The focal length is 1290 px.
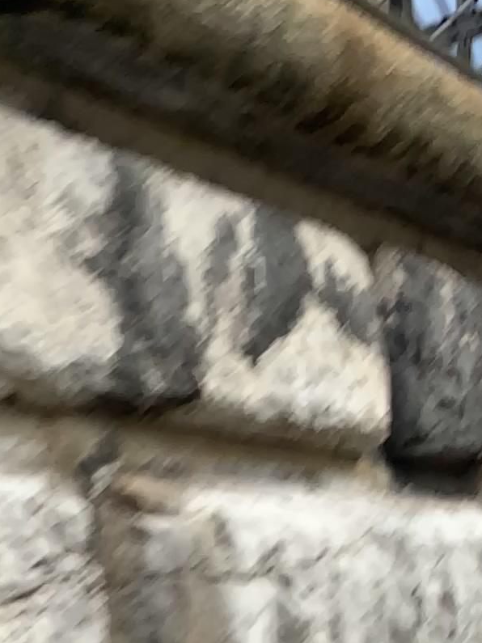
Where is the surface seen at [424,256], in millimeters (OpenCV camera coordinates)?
(310, -107, 2182)

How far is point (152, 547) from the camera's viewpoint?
1.41 m

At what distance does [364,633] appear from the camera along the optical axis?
5.51 ft

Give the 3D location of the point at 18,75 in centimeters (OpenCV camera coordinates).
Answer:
(-26, -28, 154)

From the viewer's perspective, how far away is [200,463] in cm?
166

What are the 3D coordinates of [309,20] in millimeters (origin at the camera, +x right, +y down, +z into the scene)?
(88, -383, 1690)

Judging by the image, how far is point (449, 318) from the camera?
212cm

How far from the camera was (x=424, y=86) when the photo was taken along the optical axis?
6.28 feet

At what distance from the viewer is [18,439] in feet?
4.58

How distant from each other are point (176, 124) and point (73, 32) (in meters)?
0.28

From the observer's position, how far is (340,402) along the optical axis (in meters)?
1.80

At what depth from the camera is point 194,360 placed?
1.57 m

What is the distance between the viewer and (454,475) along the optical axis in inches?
82.2
